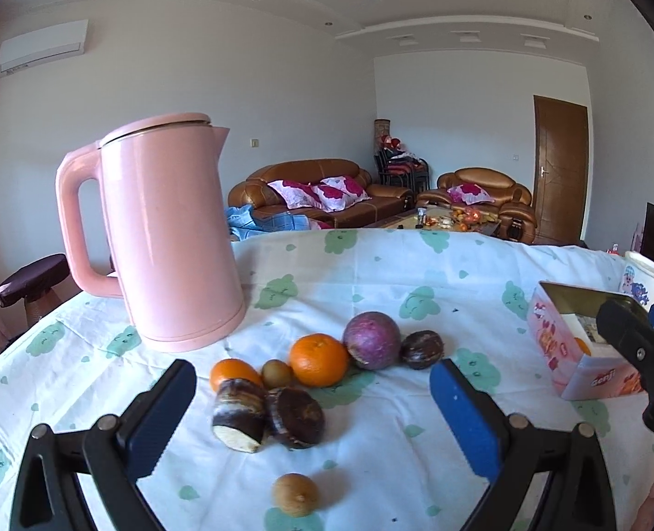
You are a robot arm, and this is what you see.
The camera is separated from the point at (379, 283) by 0.35m.
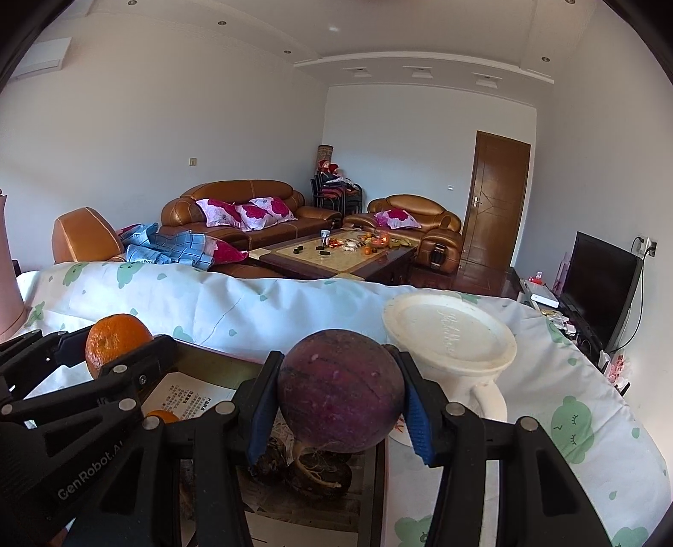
The camera is separated from the point at (221, 104) by 2.42m.
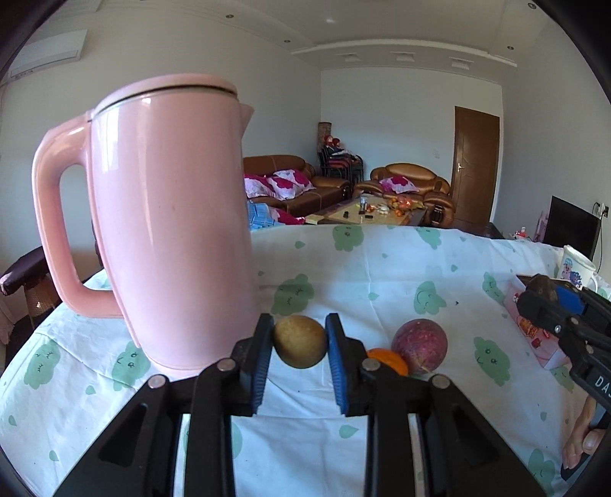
The camera is separated from the point at (328, 154) by 3.83m.
